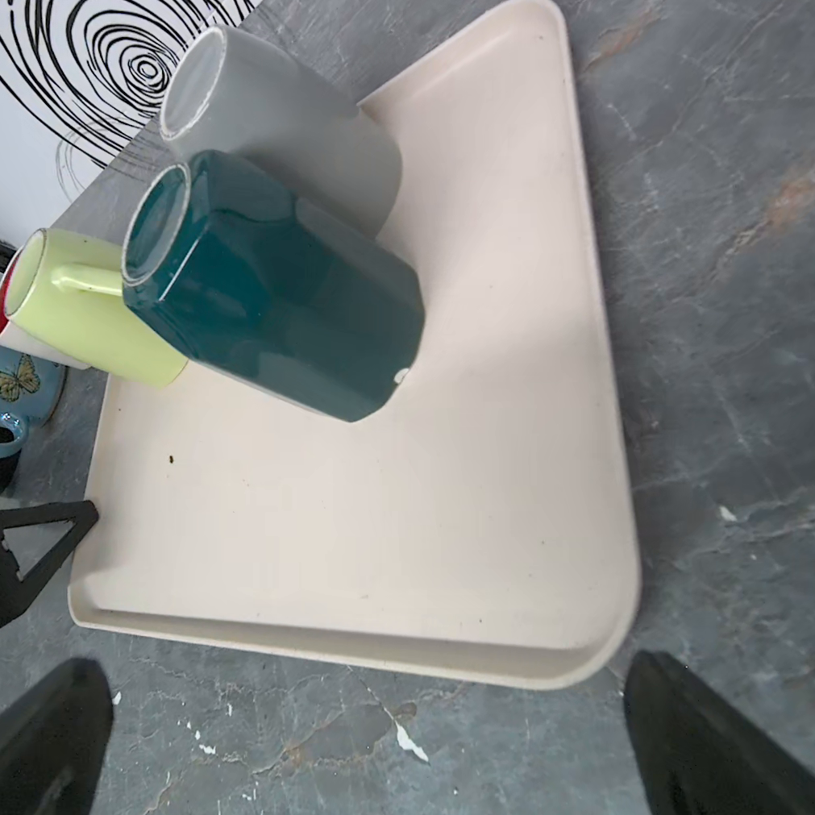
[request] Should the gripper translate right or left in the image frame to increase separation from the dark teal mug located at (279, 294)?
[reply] Right.
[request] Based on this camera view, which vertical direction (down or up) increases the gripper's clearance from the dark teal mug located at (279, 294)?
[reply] Down.
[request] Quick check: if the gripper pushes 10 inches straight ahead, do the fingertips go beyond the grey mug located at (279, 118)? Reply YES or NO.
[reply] YES.
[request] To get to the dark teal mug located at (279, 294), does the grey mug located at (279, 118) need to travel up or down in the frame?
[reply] Down.
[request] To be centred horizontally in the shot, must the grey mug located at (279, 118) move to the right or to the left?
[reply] Right.
